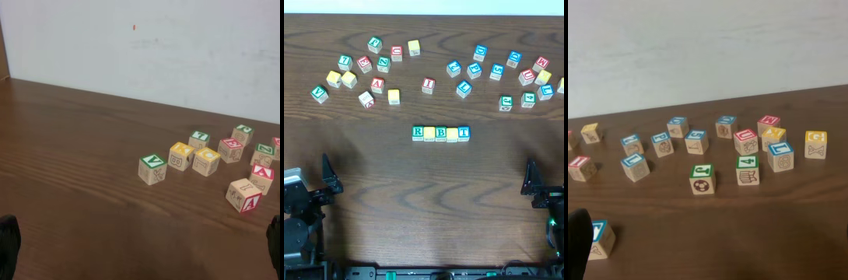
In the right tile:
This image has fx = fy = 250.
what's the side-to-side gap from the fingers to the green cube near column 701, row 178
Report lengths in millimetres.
Left by 20 mm
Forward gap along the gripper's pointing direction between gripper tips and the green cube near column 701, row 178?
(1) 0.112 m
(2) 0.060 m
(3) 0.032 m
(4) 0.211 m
4
